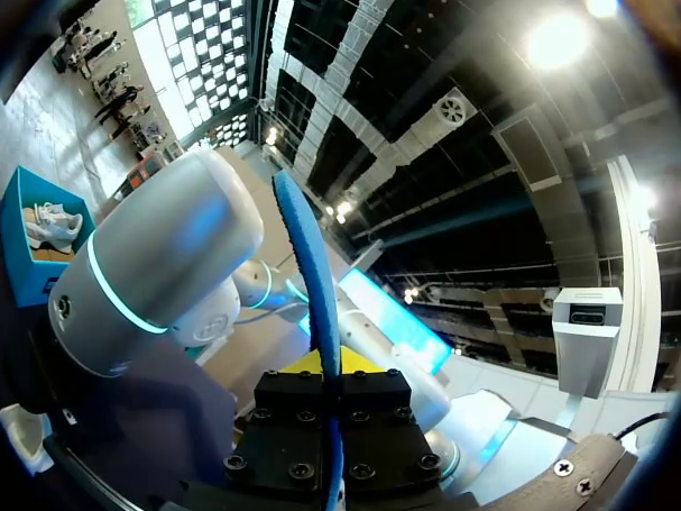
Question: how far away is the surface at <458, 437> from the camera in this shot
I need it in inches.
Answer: 13.9 in.

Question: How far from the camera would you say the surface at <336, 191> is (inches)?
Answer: 310.9 in.

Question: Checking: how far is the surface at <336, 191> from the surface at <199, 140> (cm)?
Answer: 508.9 cm.

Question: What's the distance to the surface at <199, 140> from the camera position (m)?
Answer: 6.180 m.

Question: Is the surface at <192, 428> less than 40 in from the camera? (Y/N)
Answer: Y.

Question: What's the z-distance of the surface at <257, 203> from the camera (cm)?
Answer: 217.4 cm.

